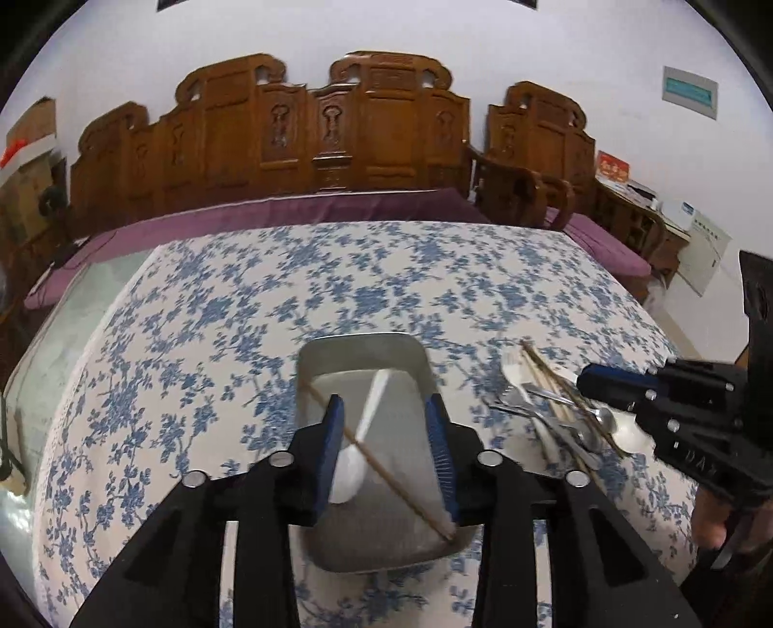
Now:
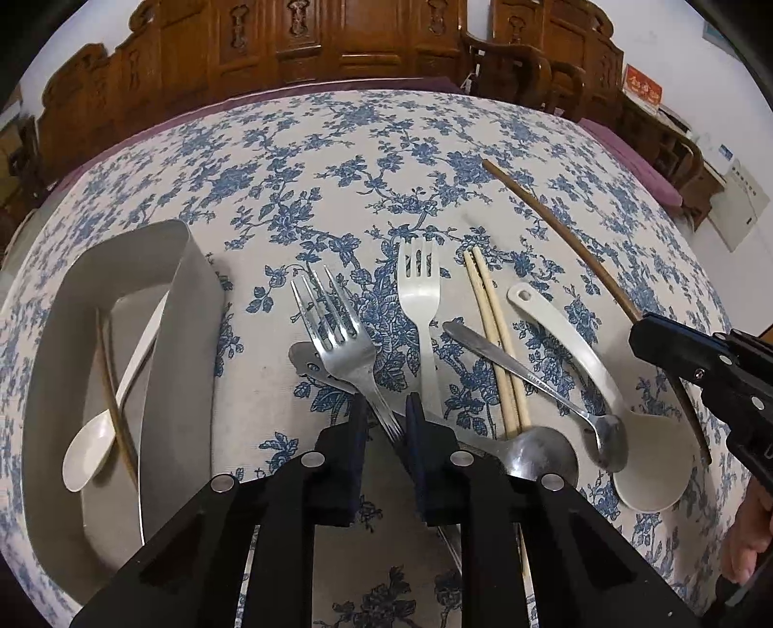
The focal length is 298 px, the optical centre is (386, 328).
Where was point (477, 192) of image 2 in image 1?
[520, 314]
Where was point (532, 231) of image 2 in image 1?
[552, 333]
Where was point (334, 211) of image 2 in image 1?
[454, 330]
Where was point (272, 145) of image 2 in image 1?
[383, 273]
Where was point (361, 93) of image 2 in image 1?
[418, 225]
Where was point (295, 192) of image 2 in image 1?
[424, 315]
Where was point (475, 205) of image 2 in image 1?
[522, 322]
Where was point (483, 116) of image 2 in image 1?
[506, 246]
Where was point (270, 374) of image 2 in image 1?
[458, 415]
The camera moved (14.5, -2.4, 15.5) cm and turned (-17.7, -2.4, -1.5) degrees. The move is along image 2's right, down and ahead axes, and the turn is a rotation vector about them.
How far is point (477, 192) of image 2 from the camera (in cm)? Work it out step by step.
In image 1: (520, 314)
Lens distortion: too large to triangulate
Estimated depth ≈ 22.6 cm
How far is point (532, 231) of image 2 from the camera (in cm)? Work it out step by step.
In image 1: (552, 333)
Lens distortion: too large to triangulate
Estimated depth ≈ 20.7 cm
